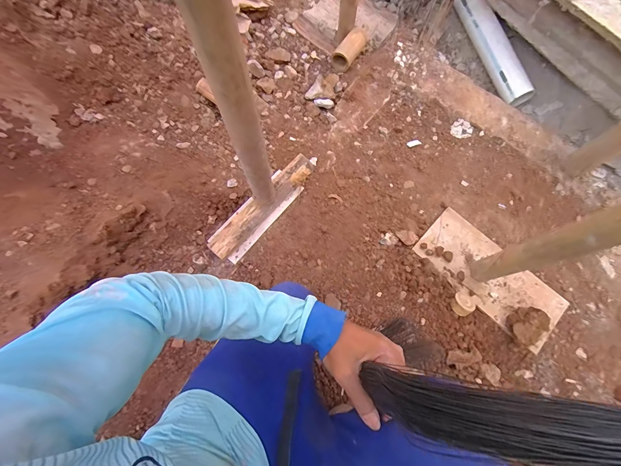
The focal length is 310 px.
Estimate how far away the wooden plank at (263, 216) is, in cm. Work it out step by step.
Opposite edges: (217, 256), (311, 162)
True size ≈ 38.8 cm
Apparent size = √((311 - 217)² + (256 - 162)²) = 133 px
Distance from the camera = focal length · true size / apparent size = 310 · 38.8 / 133 = 90.4 cm
